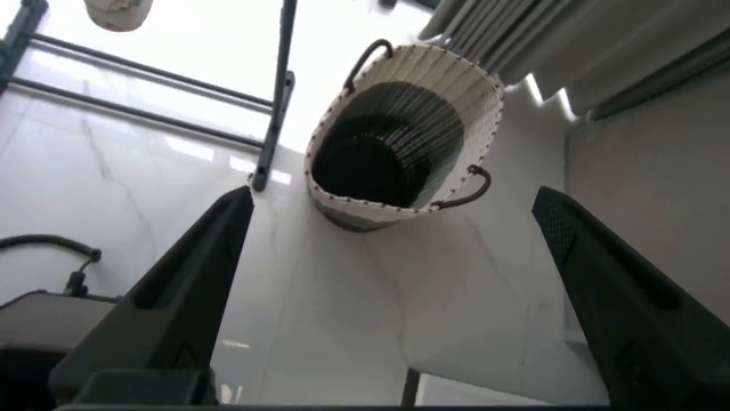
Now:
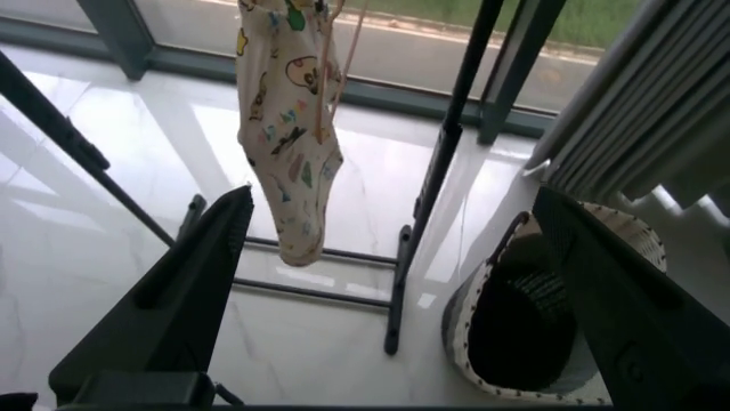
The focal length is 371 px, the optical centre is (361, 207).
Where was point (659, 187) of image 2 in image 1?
[530, 76]
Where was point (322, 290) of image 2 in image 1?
[191, 122]
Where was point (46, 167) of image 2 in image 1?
out of view
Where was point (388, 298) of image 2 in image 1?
[261, 139]
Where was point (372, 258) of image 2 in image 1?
[248, 98]
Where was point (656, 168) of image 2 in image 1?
[528, 52]
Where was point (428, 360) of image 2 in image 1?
[294, 199]
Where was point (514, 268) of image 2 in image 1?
[385, 122]
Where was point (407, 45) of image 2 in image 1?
out of view
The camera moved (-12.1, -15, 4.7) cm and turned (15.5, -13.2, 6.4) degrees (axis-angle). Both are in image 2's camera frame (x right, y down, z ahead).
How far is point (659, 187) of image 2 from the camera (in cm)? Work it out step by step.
Same point in image 1: (530, 76)
Lens distortion: too large to triangulate
Depth ≈ 137.3 cm
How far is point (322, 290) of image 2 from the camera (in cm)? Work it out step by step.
Same point in image 1: (191, 122)
Lens distortion: small
Without the rotation = (191, 122) rotated by (-15.5, 13.2, -6.4) degrees = (286, 240)
Parallax in y = 240 - 290 = -50 px
Pixels from centre = 240 - 207 = 33 px
Depth = (focal length × move down - pixels from centre × move ahead) / parallax = (371 × (-15) - 33 × 4.7) / (-50) = (-5565 - 155.1) / (-50) = -5720.1 / (-50) = 114.4 cm
